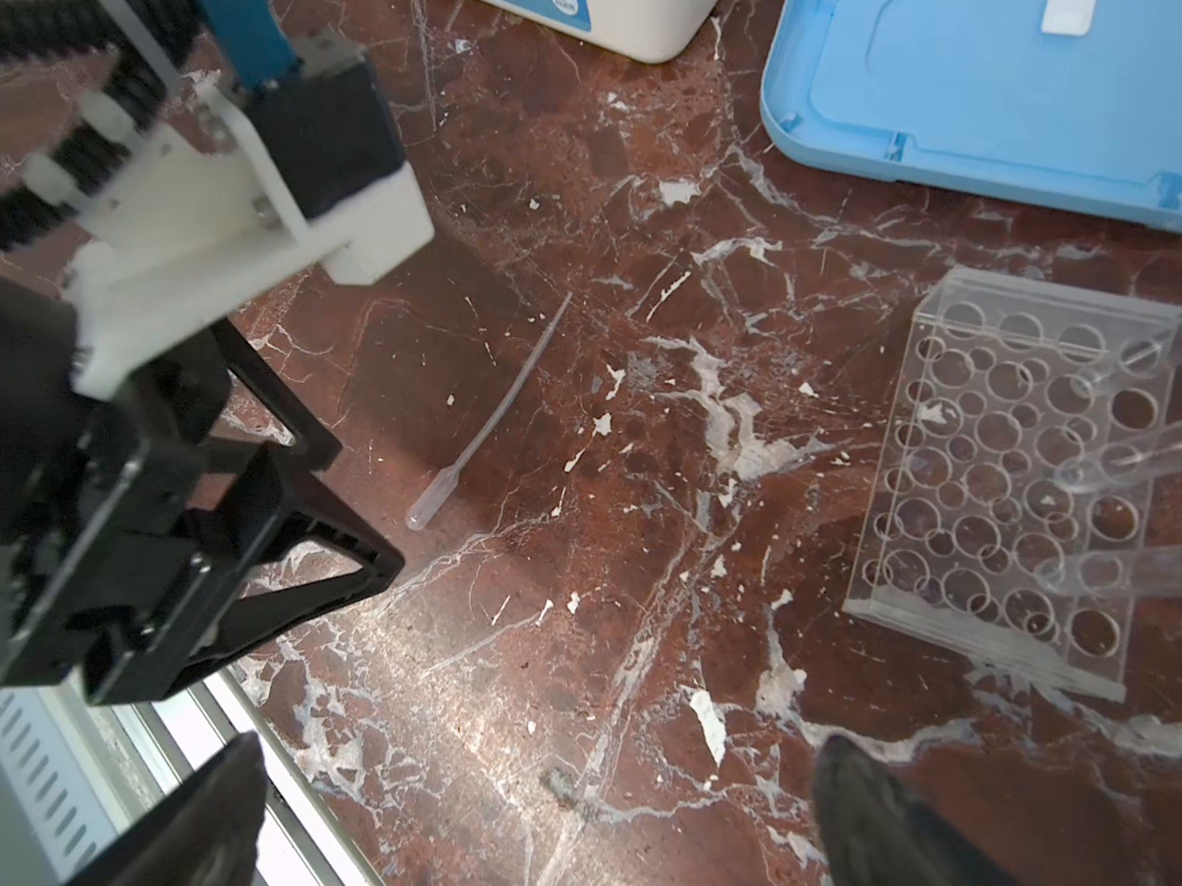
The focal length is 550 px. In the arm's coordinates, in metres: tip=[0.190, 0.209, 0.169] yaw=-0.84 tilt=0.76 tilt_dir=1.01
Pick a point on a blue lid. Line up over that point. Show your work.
Blue lid: at (1158, 121)
Going straight down, the gripper lands at: (616, 659)
Gap right in the picture ≈ 0.243 m
Gap up in the picture ≈ 0.211 m
Picture right, in the arm's axes = (cos(yaw), sin(yaw)) = (cos(-0.84), sin(-0.84)) = (0.667, -0.745)
Picture up, in the arm's axes = (-sin(yaw), cos(yaw)) = (0.745, 0.667)
Move = gap right × picture right + gap up × picture up = 0.243 × (0.667, -0.745) + 0.211 × (0.745, 0.667) = (0.319, -0.040) m
Target = tip + move = (0.190, 0.209) + (0.319, -0.040) = (0.509, 0.169) m
Length of the move = √(0.319² + (-0.040)²) = 0.321 m
Lined up already (within 0.02 m)? 0.321 ≥ 0.02, so no
